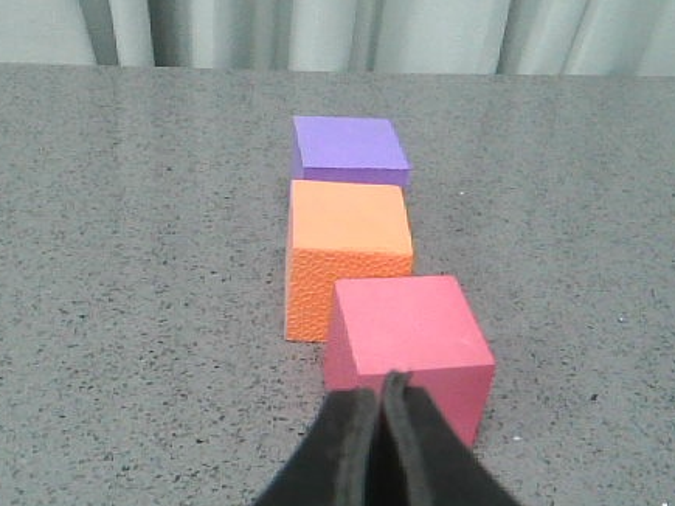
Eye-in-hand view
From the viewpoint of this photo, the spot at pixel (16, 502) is 0.31 m away.
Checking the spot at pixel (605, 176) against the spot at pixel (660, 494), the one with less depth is the spot at pixel (660, 494).
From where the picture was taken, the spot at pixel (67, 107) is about 0.56 m away.
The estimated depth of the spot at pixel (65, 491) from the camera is 0.31 m.
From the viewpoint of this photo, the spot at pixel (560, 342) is 0.41 m away.
